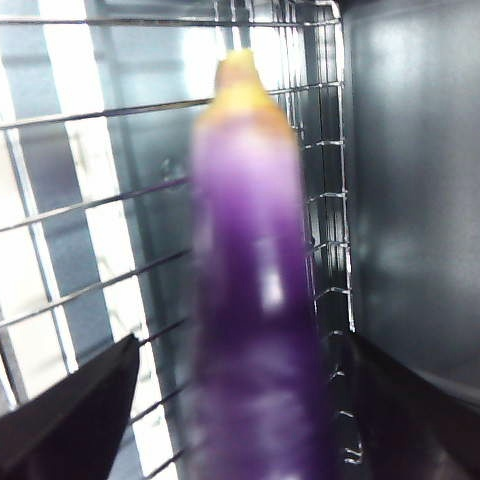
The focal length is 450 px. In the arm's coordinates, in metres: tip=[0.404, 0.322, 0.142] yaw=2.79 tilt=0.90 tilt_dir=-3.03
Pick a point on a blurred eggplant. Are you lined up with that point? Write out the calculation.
Blurred eggplant: pixel (257, 300)
Going straight down, the gripper lands at: (53, 302)
Gap right in the image ≈ 0.016 m
Gap up in the image ≈ 0.010 m
Image right, in the arm's axes = (cos(yaw), sin(yaw)) = (cos(2.79), sin(2.79)) = (-0.939, 0.344)
Image up, in the arm's axes = (-sin(yaw), cos(yaw)) = (-0.344, -0.939)
Move = gap right × image right + gap up × image up = 0.016 × (-0.939, 0.344) + 0.010 × (-0.344, -0.939) = (-0.018, -0.004) m
New position = tip + move = (0.404, 0.322) + (-0.018, -0.004) = (0.386, 0.318) m
Distance to move = √((-0.018)² + (-0.004)²) = 0.018 m
Lined up (within 0.02 m)? 0.018 < 0.02, so yes
